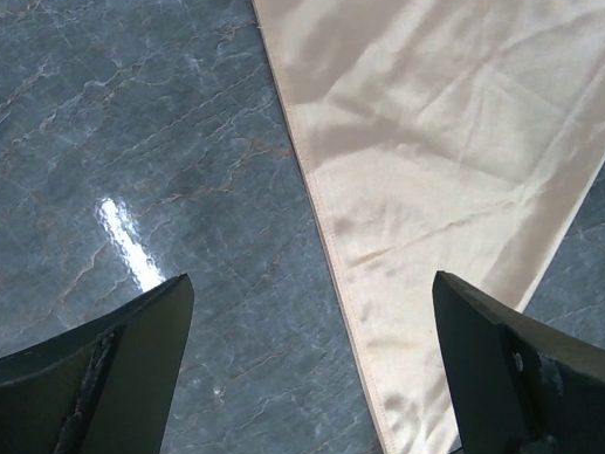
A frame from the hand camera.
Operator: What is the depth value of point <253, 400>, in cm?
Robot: Roughly 34.4 centimetres.
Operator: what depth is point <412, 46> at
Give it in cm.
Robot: It's about 32.1 centimetres away.
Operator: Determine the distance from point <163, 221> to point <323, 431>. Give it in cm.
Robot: Best guess: 20.7 centimetres.
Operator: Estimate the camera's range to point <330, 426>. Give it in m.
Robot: Estimated at 0.364 metres.
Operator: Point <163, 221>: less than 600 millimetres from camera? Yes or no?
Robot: yes
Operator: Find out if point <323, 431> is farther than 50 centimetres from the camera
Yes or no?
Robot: no
